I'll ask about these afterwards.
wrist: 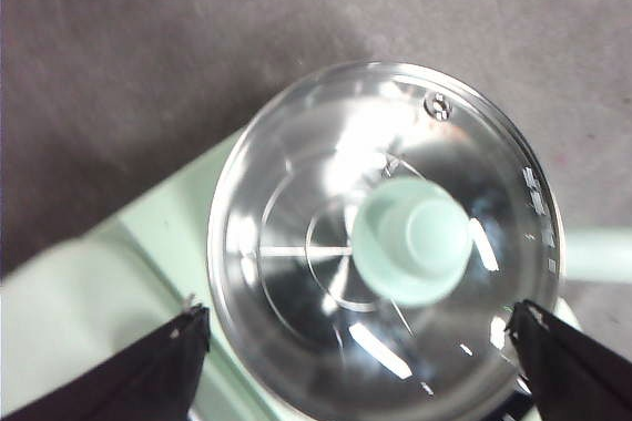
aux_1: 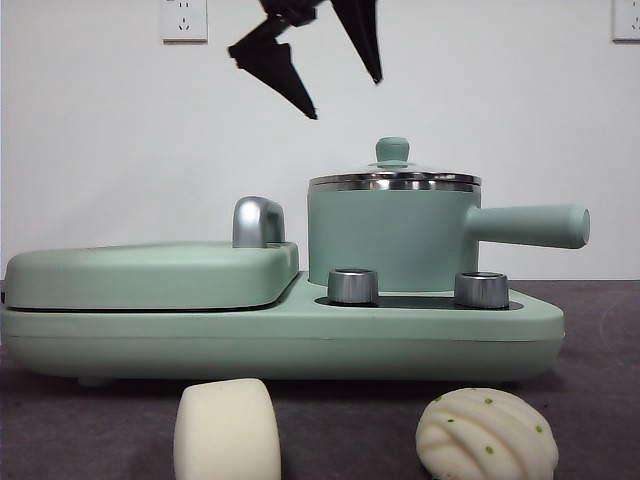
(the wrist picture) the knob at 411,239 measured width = 47 mm.
